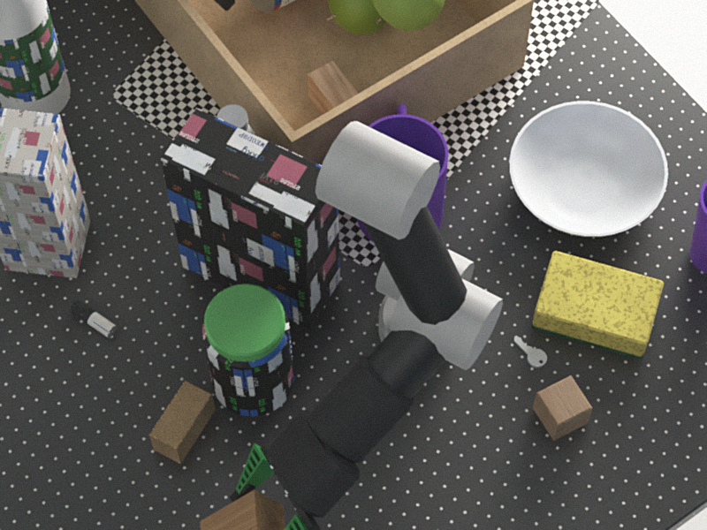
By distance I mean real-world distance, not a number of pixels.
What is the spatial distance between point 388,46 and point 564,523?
568 mm

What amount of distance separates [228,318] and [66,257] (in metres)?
0.227

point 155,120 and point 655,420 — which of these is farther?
point 155,120

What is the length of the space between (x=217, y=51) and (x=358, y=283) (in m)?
0.274

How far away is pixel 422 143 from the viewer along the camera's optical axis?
164.5 centimetres

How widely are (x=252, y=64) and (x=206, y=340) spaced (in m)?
0.406

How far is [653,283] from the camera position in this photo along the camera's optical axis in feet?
5.292

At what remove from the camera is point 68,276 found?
1.658 meters

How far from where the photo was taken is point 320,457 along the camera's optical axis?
4.350 ft

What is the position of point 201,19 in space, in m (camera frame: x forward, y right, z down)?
(1.663, -0.155, -0.250)

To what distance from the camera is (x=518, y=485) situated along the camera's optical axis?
1.554m

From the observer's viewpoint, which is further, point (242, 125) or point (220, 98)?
point (220, 98)

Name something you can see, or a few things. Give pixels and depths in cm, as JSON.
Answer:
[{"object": "bowl", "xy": [589, 169], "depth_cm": 171.4}]

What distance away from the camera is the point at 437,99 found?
171.3cm

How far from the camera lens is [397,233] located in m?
1.195

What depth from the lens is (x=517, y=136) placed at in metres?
1.692

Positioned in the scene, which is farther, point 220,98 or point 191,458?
point 220,98

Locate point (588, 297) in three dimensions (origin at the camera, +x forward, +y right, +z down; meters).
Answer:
(1.607, 0.231, 0.032)
